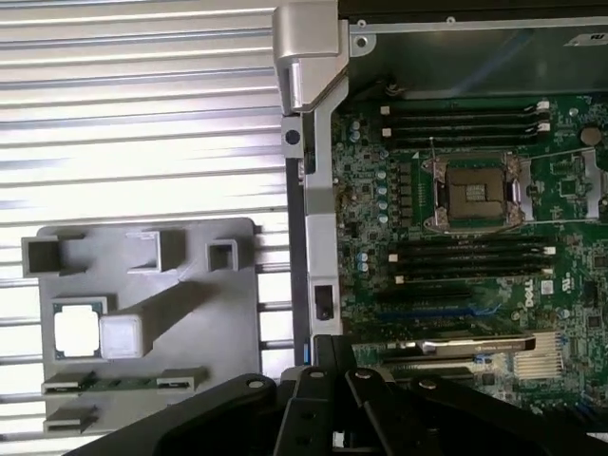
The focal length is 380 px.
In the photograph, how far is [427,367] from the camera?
14.10 inches

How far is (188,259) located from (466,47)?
294 millimetres

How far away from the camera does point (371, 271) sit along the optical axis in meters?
0.360

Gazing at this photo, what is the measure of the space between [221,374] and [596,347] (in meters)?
0.372

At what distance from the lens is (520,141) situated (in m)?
0.358

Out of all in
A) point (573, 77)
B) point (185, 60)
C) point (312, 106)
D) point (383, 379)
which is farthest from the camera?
point (185, 60)

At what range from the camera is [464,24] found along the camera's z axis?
0.207 meters

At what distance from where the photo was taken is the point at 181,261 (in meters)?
0.369

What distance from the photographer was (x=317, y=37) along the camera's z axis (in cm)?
20.5

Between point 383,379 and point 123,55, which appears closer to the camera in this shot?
point 383,379

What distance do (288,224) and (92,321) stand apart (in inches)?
8.18

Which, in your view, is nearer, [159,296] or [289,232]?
[159,296]

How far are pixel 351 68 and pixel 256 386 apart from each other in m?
0.185

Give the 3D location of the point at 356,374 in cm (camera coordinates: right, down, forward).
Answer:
(1.5, 4.1, 10.6)

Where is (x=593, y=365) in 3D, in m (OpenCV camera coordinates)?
(0.287, 0.132, 0.366)

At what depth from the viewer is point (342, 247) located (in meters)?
0.359

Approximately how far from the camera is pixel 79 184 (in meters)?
0.372

